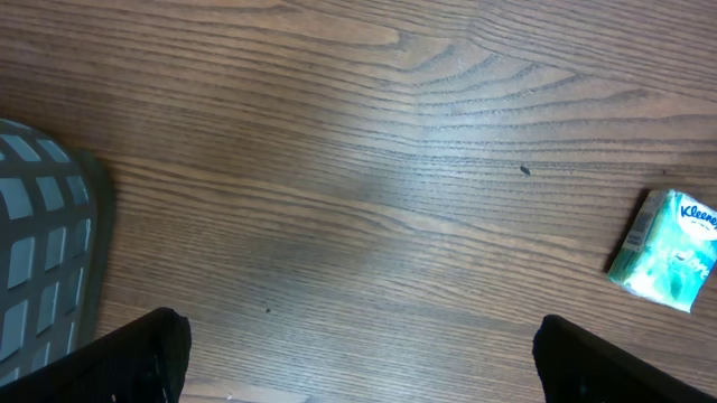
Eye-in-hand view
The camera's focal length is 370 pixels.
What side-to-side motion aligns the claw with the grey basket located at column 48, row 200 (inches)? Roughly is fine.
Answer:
I'd say 6 in to the left.
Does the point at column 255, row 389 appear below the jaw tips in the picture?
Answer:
Yep.
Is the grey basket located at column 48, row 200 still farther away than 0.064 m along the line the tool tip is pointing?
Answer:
Yep
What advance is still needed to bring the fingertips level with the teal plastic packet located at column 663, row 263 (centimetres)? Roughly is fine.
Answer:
14 cm ahead.
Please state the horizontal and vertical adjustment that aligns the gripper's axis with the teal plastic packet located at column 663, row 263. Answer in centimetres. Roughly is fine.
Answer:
Move the gripper 21 cm to the right and 8 cm down.
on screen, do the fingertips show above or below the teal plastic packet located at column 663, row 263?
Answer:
In the shot, the fingertips are below the teal plastic packet located at column 663, row 263.
